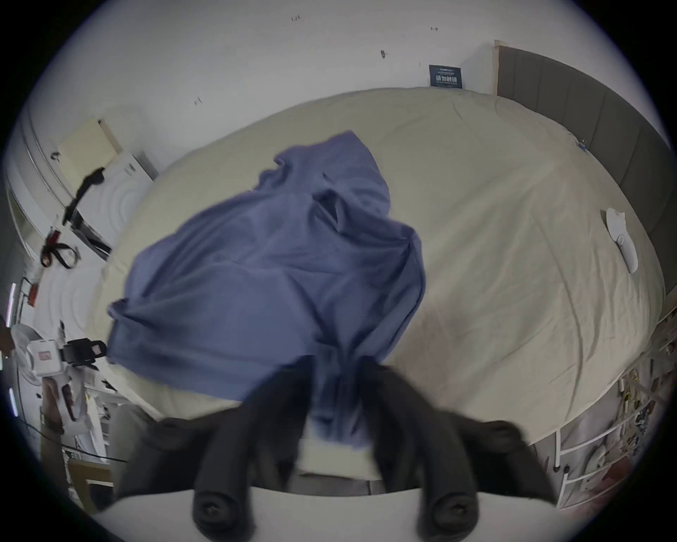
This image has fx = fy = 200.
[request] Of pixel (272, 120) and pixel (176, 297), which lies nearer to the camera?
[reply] pixel (176, 297)
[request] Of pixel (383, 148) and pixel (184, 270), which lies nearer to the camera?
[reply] pixel (184, 270)
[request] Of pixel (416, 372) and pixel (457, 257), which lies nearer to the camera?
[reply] pixel (416, 372)
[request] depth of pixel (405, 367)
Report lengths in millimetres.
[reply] 151
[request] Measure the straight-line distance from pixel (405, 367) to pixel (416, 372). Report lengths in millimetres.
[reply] 11
